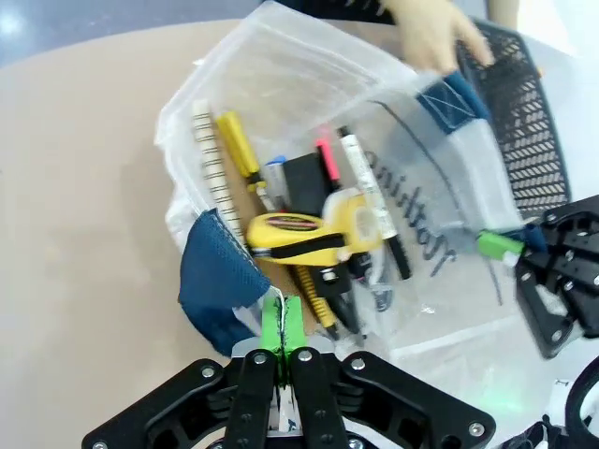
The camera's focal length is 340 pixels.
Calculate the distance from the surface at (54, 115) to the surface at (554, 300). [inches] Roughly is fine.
around 19 inches
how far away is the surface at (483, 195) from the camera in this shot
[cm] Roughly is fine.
around 23 centimetres
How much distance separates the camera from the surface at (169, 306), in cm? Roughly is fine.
around 32 centimetres
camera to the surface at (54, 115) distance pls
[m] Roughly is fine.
around 0.29 metres
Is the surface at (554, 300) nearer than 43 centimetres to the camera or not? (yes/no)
yes
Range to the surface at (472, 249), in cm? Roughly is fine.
around 27 centimetres
